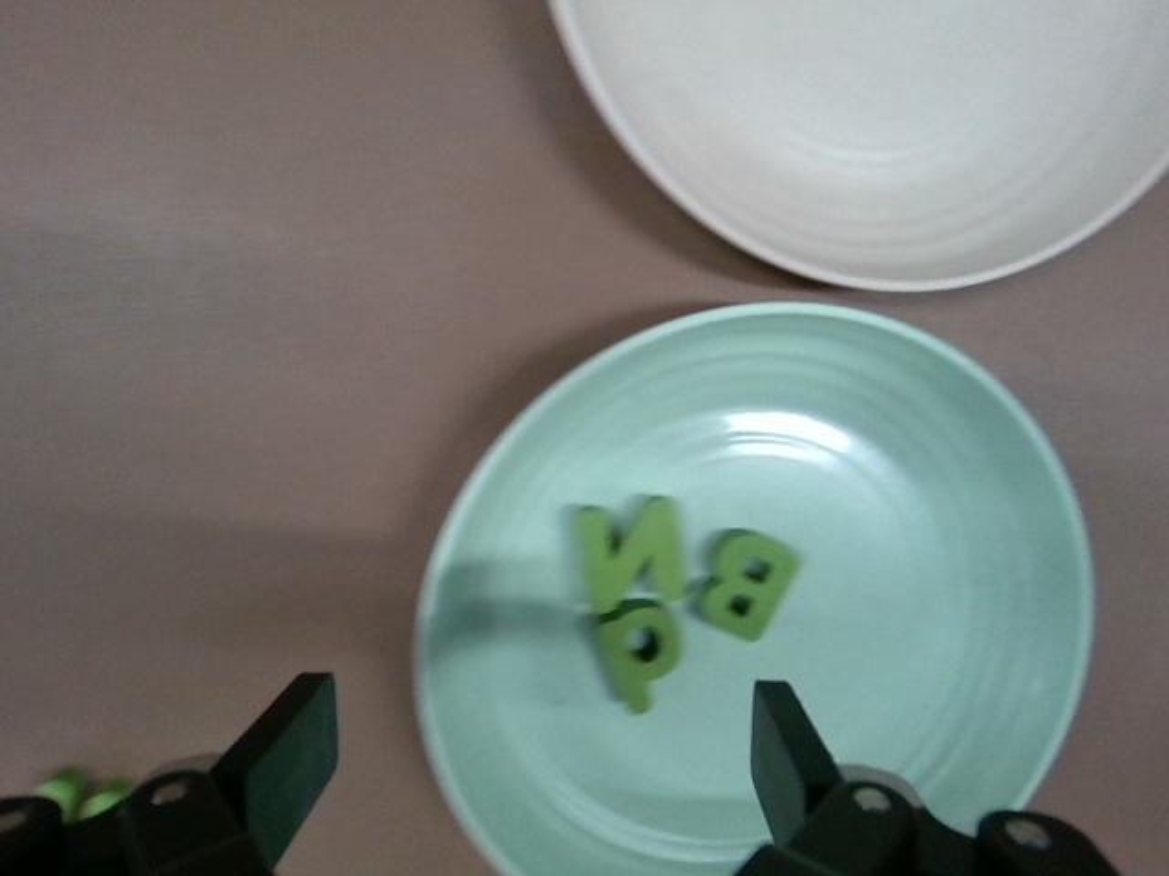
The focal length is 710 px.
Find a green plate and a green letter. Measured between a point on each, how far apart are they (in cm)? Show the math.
Green plate: pixel (830, 429), depth ~ 21.4 cm
Green letter: pixel (744, 592), depth ~ 21.2 cm
Gap in the image plane ~ 5.5 cm
Depth gap = 21.4 - 21.2 = 0.2 cm
Total distance = sqrt(gap in the image plane**2 + depth gap**2) = sqrt(5.5**2 + 0.2**2) = 5.5 cm
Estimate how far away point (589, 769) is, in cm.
22.2
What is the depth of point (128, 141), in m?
0.188
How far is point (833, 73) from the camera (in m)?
0.203
